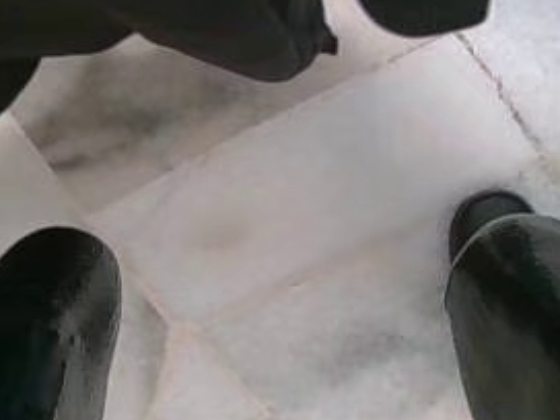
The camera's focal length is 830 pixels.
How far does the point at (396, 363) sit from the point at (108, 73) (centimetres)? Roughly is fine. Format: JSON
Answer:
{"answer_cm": 30}
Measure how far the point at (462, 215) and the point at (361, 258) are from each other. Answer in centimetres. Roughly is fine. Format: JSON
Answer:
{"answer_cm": 8}
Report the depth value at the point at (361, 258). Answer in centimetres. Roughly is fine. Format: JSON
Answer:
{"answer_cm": 60}
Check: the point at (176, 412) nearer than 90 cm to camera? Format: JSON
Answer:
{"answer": true}
